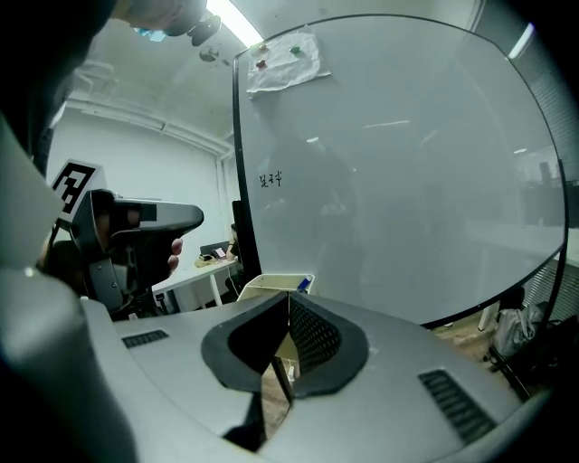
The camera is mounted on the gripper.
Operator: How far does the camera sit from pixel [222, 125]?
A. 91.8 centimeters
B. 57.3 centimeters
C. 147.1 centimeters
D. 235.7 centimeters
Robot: D. 235.7 centimeters
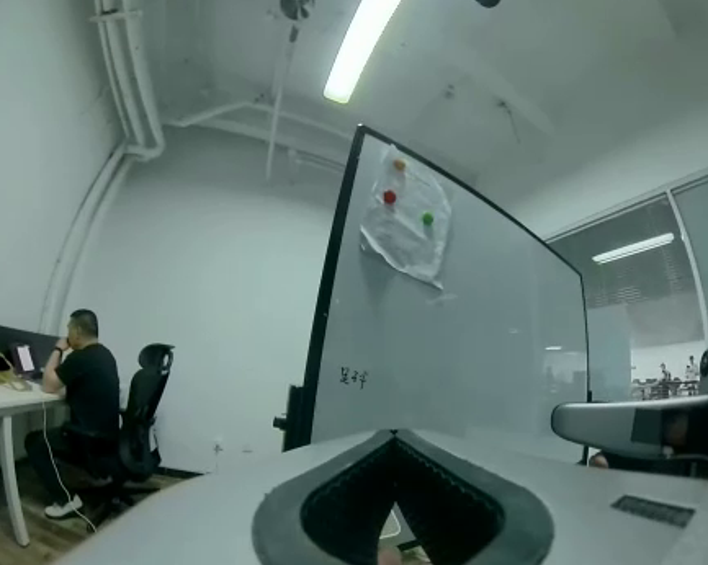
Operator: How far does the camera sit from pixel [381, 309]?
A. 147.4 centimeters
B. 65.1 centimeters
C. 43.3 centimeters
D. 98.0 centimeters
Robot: C. 43.3 centimeters
